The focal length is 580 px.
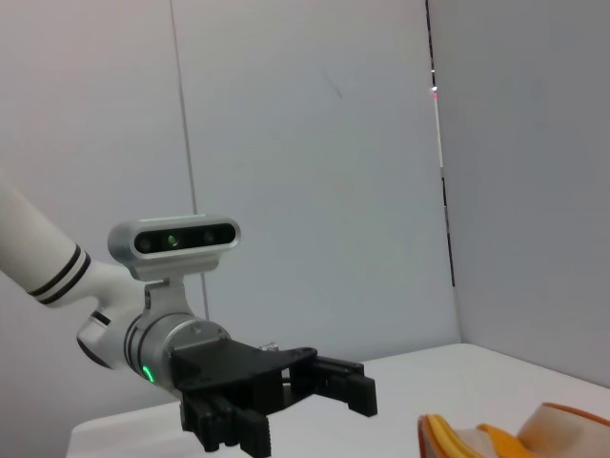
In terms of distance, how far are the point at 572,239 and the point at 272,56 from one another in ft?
1.644

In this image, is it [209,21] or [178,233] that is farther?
[209,21]

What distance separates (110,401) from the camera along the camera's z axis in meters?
0.831

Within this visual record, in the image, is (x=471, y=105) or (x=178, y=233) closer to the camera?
(x=178, y=233)

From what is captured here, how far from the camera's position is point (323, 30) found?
0.907 m

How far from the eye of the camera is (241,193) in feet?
2.894

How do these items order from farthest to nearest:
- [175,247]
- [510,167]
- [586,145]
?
[510,167], [586,145], [175,247]

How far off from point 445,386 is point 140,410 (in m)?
0.429

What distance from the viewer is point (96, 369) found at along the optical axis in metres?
0.825

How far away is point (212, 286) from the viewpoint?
87.6 centimetres

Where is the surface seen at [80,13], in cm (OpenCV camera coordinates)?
(-32.0, -30.0, 80.9)

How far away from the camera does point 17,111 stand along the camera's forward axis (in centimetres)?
79.1

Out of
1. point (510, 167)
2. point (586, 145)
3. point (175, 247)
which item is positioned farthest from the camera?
point (510, 167)

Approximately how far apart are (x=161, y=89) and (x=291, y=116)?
7.73 inches

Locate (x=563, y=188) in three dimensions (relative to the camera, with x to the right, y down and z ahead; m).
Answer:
(0.314, -0.052, 0.725)

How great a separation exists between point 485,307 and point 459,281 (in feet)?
0.244

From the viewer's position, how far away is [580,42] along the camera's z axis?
2.212 ft

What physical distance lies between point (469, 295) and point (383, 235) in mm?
171

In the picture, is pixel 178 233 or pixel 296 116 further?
pixel 296 116

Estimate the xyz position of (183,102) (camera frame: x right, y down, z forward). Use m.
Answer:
(-0.188, -0.188, 0.853)

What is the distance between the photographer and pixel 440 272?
3.231 ft

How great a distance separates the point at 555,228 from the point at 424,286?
0.277m

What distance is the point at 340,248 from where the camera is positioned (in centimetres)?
93.1
